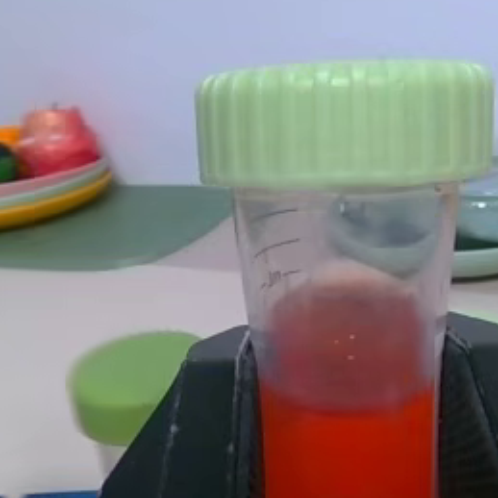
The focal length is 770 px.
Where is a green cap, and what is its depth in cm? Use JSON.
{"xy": [329, 124], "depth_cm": 7.1}
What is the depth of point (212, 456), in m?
0.07
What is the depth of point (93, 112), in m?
0.76
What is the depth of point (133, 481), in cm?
7.1
